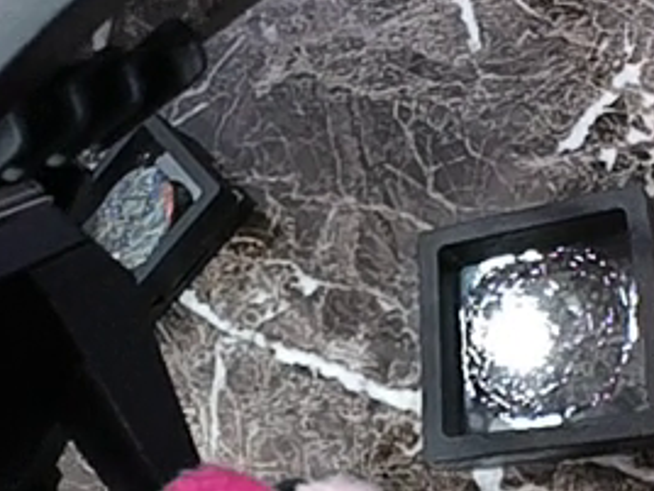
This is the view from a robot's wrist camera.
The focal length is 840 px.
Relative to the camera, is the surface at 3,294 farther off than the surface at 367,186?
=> No.
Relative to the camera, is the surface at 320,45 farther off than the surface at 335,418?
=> Yes.
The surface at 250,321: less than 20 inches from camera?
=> Yes.
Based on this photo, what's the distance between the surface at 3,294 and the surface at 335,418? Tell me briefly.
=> Close to 6 inches.
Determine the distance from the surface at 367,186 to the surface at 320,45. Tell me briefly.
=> Roughly 3 inches.
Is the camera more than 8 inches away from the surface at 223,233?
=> Yes.
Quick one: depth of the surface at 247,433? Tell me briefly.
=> Around 11 inches.
